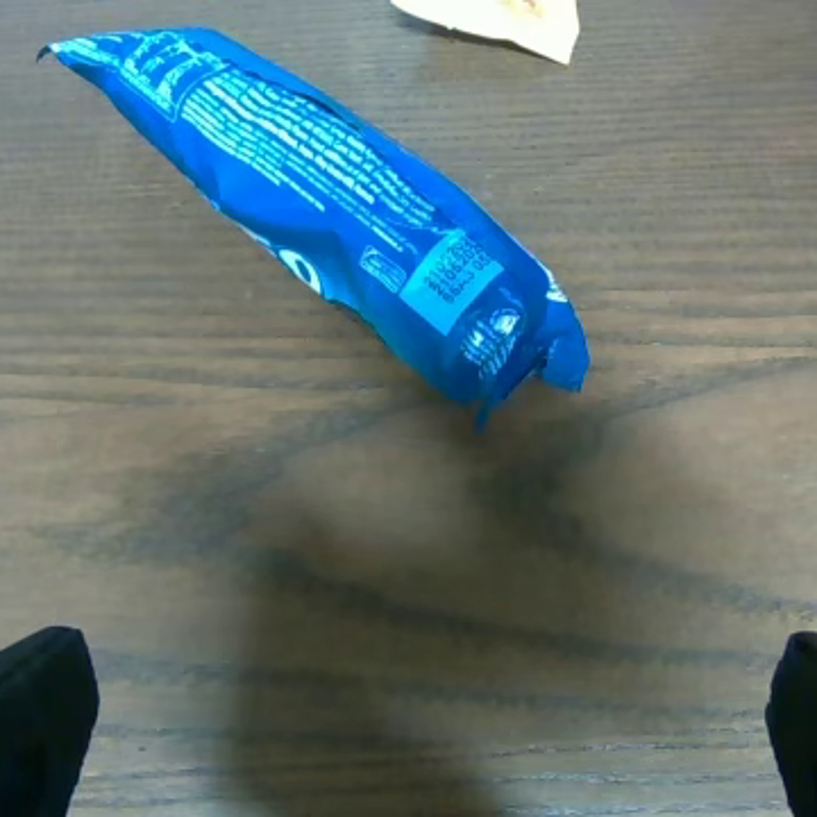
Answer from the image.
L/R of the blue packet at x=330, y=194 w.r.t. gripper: left
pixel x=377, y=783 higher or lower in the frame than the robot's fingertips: lower
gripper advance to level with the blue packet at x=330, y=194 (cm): 12.9
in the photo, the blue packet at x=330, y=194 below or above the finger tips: above
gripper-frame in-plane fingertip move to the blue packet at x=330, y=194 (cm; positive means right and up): -2.5, 3.8
